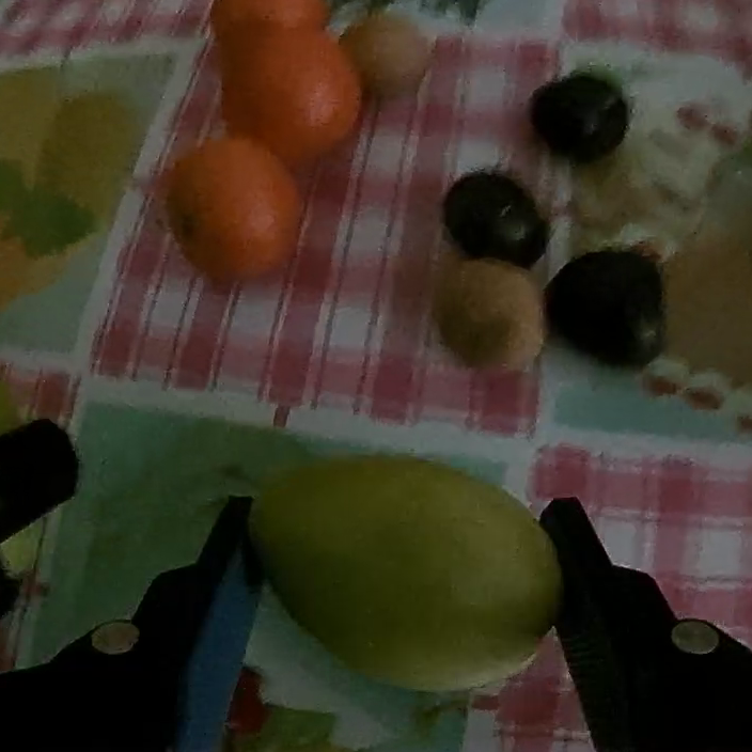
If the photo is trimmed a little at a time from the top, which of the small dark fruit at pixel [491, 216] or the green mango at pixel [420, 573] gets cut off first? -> the small dark fruit
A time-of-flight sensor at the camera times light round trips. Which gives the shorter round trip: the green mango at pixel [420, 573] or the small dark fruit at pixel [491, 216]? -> the green mango
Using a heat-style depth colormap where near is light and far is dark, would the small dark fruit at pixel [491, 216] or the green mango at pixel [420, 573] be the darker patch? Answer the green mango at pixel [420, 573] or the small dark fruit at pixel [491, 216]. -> the small dark fruit
